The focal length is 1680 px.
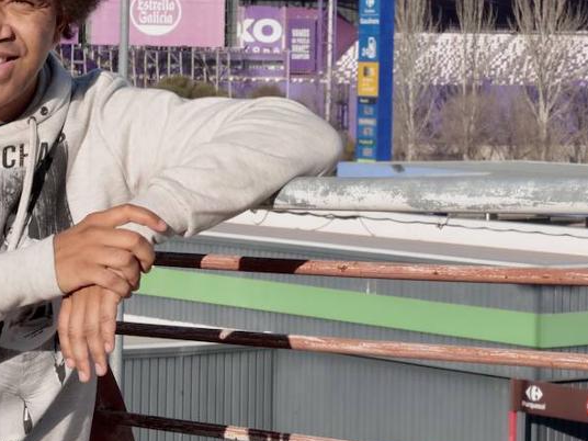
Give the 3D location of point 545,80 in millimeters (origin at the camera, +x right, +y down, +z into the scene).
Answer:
(9107, -5058, 60413)

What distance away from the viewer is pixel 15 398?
253 cm

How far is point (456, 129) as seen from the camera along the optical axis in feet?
195

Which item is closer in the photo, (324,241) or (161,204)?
(161,204)

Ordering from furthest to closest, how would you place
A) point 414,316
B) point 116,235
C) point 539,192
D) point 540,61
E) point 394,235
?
1. point 540,61
2. point 394,235
3. point 414,316
4. point 539,192
5. point 116,235

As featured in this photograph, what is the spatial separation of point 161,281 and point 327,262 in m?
19.7

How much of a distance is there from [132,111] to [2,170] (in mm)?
272

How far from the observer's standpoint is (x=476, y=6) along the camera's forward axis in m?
69.8

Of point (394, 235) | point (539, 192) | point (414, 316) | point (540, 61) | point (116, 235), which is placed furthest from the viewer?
point (540, 61)

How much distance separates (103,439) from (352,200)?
27.4 inches

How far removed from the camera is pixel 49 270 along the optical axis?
7.41ft

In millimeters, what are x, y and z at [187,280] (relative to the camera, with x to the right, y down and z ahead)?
(-1425, 796, 22369)

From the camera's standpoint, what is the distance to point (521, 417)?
19.0m

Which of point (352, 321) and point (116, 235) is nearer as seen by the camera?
point (116, 235)

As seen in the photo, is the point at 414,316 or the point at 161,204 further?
the point at 414,316

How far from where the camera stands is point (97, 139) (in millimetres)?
2713

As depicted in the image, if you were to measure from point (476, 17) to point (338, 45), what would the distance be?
13312 millimetres

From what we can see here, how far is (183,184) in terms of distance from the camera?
2.46 m

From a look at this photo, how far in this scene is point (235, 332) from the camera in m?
3.11

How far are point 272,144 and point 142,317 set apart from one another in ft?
68.8

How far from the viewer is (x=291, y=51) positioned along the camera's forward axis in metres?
73.9

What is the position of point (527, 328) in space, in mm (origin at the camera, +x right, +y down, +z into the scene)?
(2560, 1186, 18412)

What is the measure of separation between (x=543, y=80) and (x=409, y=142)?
6.11 metres
